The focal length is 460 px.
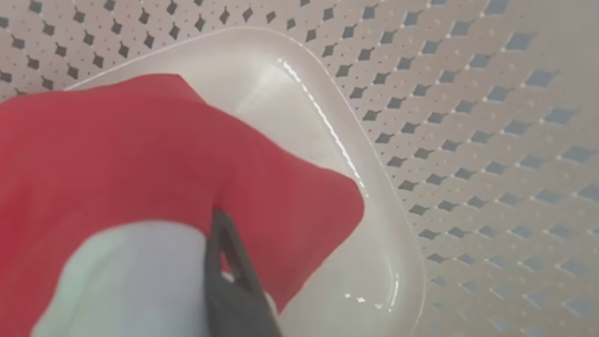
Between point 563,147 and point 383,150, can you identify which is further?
point 383,150

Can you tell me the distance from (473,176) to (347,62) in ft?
0.253

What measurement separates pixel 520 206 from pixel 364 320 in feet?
0.304

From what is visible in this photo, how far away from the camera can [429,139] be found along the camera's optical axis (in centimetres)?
22.6

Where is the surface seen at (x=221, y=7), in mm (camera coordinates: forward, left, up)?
(202, 35, 71)

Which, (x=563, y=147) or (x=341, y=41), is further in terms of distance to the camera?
(x=341, y=41)

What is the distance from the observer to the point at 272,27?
225 millimetres

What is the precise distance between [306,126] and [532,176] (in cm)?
10.3

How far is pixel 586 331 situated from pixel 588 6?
110 mm

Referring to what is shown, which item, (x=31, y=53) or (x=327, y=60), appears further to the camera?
(x=327, y=60)

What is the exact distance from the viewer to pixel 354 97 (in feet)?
0.791

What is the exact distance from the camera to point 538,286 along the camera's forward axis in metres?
0.198

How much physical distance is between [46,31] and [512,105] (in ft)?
0.577

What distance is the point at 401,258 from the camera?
0.251 m

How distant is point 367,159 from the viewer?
24.9cm

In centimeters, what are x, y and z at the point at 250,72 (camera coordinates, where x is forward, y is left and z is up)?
(23.8, 2.6, 4.9)

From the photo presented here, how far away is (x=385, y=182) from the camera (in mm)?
250

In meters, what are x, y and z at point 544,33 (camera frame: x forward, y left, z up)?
(0.162, -0.075, 0.042)

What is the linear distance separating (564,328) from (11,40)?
233 mm

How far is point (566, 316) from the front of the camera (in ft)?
0.611

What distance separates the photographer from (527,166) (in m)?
0.190
